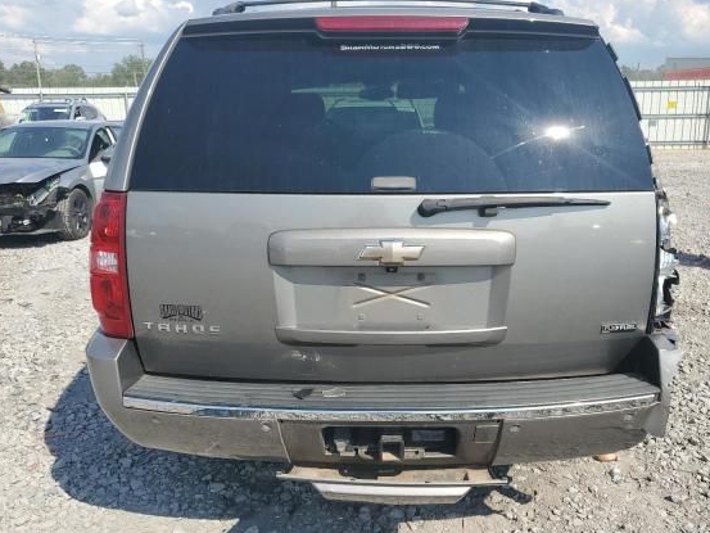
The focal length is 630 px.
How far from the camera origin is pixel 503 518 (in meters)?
2.93

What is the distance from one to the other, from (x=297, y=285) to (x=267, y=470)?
1479mm

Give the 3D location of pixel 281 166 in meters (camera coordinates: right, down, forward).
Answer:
(-0.27, -0.37, 2.32)

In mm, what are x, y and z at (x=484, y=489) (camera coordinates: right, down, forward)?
(640, 1101, 3103)

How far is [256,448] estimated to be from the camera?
2.34 meters

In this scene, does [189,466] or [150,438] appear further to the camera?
[189,466]

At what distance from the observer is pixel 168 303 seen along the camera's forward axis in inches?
93.1

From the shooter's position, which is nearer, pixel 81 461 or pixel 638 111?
pixel 638 111

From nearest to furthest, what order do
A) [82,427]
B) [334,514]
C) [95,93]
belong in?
1. [334,514]
2. [82,427]
3. [95,93]

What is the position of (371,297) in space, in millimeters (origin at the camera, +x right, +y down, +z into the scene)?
(61, 111, 2270)

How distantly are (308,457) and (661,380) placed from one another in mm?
1334

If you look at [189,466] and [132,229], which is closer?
[132,229]

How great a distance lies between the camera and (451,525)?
9.48 ft

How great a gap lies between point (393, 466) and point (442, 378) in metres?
0.37

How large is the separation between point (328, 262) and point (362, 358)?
1.34 ft

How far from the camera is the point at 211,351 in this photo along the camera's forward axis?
2405 millimetres

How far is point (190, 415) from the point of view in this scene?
2.30 meters

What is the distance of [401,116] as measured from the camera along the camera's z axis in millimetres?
2414

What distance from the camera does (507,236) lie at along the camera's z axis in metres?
2.23

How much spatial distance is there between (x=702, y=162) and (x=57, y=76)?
104ft

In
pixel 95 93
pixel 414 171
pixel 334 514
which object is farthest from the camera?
pixel 95 93

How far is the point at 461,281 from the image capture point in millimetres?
2260

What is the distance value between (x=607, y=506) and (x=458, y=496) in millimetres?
1094
